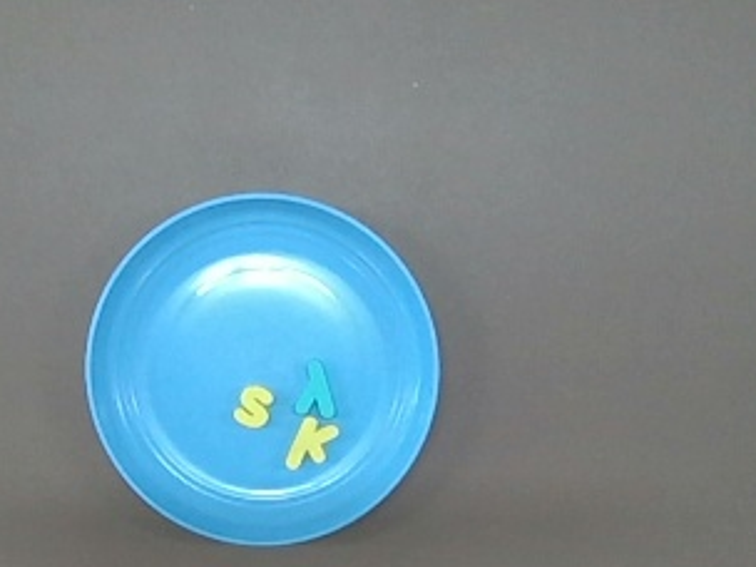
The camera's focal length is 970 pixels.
<question>Does a 0.3 m opening suffice to grasp the blue plate at x=262, y=327 across its width? Return a boolean.</question>
<answer>True</answer>
<question>Please tell me the depth of the blue plate at x=262, y=327 as seen from the camera. In m, please. Round it. Reply in plain English.</question>
<answer>0.55 m from the camera.</answer>
